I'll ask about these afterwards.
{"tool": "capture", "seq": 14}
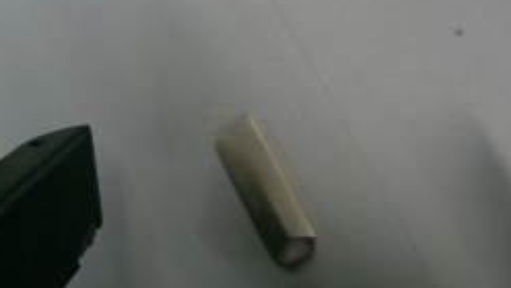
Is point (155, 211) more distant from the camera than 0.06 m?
Yep
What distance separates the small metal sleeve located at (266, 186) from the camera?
Roughly 0.114 m from the viewpoint.
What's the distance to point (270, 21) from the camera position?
Depth: 0.121 m.
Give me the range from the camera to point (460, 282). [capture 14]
About 0.108 m from the camera.
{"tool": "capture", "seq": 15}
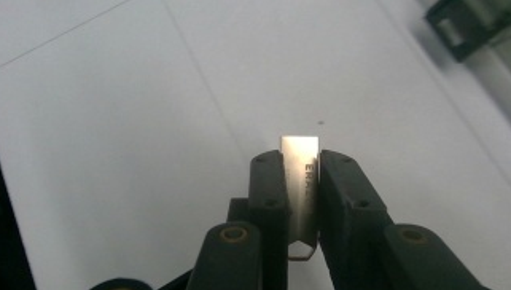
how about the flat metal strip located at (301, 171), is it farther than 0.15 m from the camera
Nope
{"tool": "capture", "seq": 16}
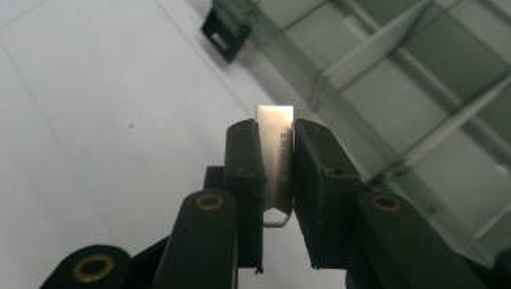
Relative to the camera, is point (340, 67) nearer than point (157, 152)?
Yep
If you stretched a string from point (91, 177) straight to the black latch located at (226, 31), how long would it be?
0.104 m
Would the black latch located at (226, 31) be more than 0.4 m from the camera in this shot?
Nope
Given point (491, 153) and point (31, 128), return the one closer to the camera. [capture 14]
Pretty sure it's point (491, 153).
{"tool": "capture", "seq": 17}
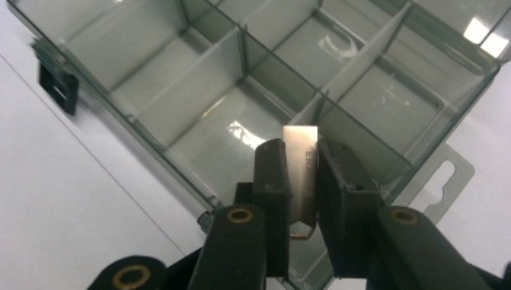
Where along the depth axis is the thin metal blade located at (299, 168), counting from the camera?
It's roughly 0.096 m from the lens.
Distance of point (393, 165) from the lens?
Roughly 0.128 m from the viewpoint.
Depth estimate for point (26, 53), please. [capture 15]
Looks like 0.188 m.
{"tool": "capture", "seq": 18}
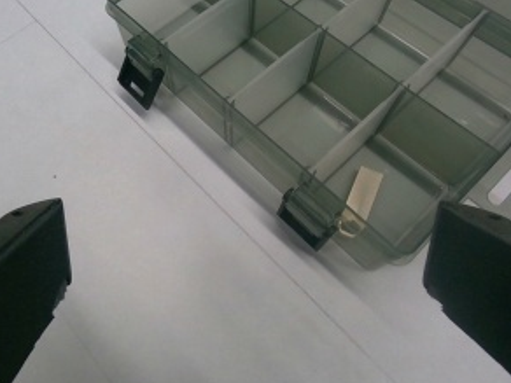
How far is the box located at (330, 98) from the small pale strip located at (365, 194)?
Looks like 0.060 m.
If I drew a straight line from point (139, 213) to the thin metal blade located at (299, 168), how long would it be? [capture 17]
Somewhere around 0.100 m.
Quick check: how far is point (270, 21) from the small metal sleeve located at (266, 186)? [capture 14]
About 0.045 m apart.
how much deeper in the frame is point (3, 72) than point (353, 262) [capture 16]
I'd say 0.123 m.
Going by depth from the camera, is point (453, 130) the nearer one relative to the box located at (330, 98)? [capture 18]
Yep
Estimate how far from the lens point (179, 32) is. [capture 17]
Maybe 0.189 m.
